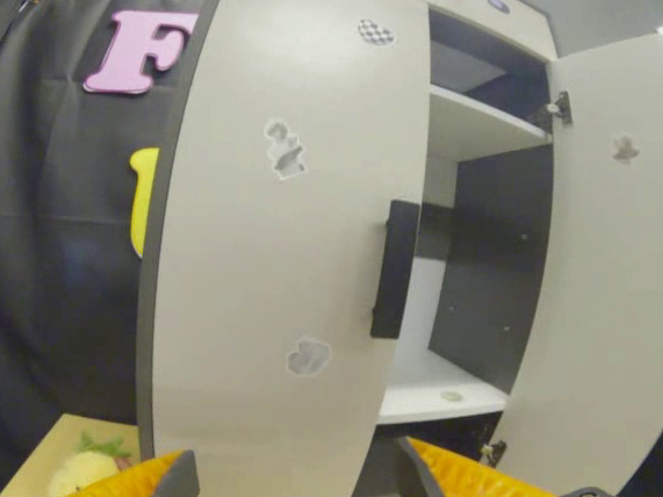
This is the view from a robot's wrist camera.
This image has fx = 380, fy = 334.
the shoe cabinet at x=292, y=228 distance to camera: 0.36 m
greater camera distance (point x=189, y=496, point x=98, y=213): Point x=98, y=213
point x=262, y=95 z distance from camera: 0.34 m
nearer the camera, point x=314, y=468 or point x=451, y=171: Point x=314, y=468
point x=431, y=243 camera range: 0.73 m
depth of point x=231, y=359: 0.35 m
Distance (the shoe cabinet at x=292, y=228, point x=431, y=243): 0.44 m
